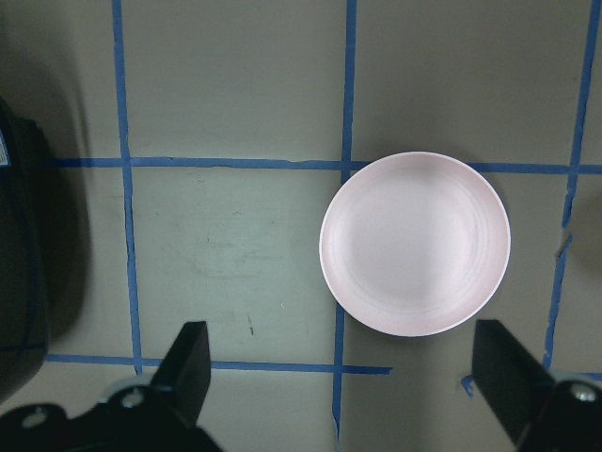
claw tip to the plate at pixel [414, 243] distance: 13.4 inches
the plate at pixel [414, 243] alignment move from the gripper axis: right by 3.8 inches, down by 1.9 inches
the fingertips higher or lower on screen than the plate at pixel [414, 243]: lower
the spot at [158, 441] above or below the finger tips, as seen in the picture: below
